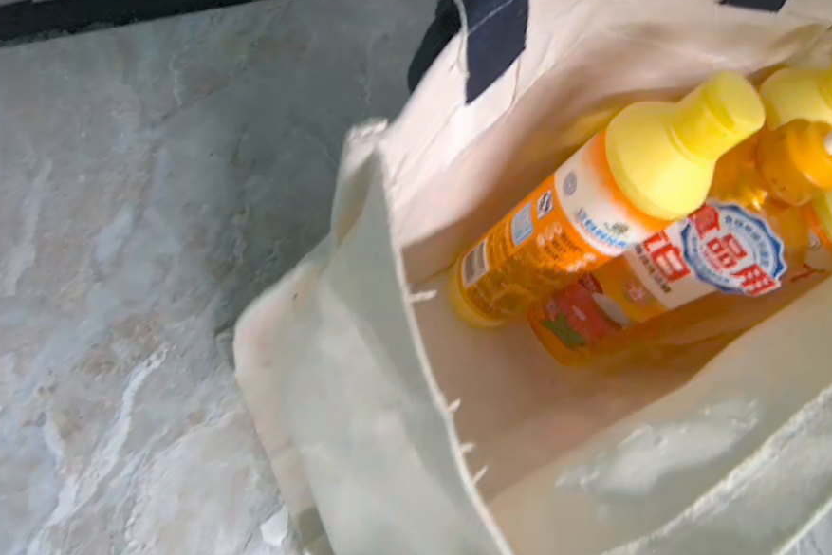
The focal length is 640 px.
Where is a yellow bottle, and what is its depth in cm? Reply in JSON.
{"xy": [630, 184], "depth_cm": 29.0}
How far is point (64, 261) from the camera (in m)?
0.357
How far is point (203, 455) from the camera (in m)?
0.351
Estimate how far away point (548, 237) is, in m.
0.338
